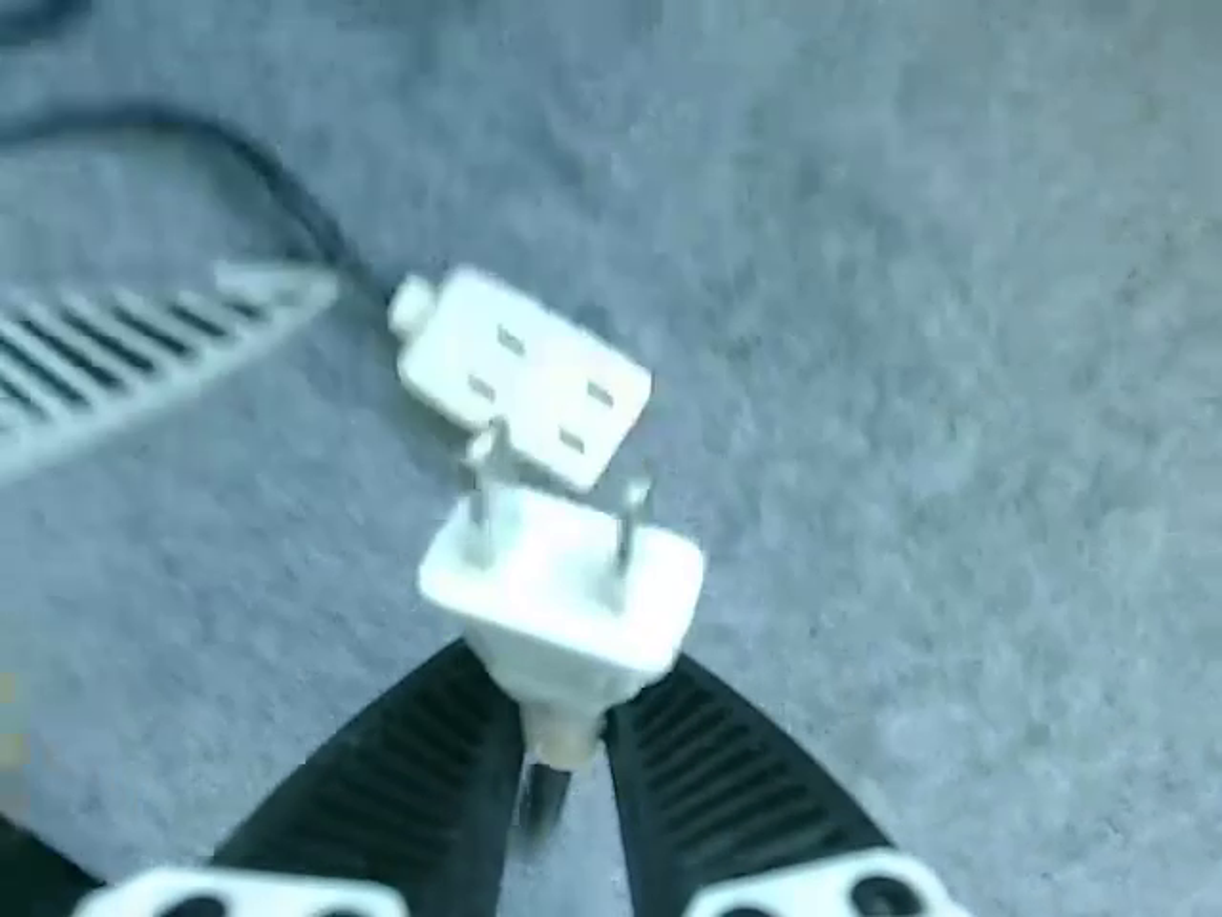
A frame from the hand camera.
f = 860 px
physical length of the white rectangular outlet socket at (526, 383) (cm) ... 6.0
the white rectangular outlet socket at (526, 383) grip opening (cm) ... 3.1
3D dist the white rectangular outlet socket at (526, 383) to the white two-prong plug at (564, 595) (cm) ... 9.4
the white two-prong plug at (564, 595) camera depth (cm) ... 9.8
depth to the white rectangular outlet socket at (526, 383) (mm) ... 185
